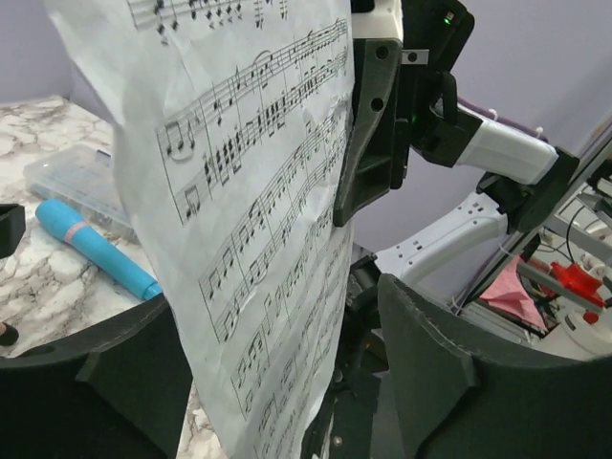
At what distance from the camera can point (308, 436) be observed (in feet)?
1.535

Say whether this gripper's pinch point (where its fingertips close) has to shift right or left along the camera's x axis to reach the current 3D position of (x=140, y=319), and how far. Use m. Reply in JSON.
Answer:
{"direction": "left", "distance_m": 0.037}

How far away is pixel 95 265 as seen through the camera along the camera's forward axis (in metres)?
0.529

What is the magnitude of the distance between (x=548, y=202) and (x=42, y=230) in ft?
2.341

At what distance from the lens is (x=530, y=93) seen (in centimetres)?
65.7

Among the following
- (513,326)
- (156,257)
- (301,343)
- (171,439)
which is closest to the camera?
(156,257)

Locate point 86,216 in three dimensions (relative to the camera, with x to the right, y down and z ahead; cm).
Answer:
(-35.0, -2.8, 58.4)

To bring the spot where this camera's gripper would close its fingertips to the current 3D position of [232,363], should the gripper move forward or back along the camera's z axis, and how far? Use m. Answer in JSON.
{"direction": "back", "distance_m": 0.023}

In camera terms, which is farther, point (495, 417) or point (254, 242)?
point (254, 242)

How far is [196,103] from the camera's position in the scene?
91 mm

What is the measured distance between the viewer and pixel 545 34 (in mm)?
615

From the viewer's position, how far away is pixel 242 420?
0.138m

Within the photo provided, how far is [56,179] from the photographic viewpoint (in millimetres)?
580

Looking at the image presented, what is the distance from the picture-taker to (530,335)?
93.4 centimetres

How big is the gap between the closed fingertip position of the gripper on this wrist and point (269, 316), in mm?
18

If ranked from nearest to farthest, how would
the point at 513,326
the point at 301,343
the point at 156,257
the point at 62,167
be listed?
the point at 156,257 < the point at 301,343 < the point at 62,167 < the point at 513,326

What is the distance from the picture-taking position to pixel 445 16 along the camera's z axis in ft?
0.947

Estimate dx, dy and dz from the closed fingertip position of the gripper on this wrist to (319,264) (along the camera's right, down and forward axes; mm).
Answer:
(13, -2, 58)

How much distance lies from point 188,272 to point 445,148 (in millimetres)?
328

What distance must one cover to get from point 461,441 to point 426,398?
0.019m

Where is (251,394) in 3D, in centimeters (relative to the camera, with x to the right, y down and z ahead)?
(-2.2, 6.2, 14.4)

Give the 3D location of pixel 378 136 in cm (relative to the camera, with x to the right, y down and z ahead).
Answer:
(4.6, -6.6, 25.2)

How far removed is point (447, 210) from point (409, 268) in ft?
1.041

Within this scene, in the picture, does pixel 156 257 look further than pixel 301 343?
No

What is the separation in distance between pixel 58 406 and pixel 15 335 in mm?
446

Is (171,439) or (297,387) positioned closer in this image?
(171,439)

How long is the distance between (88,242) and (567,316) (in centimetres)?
87.0
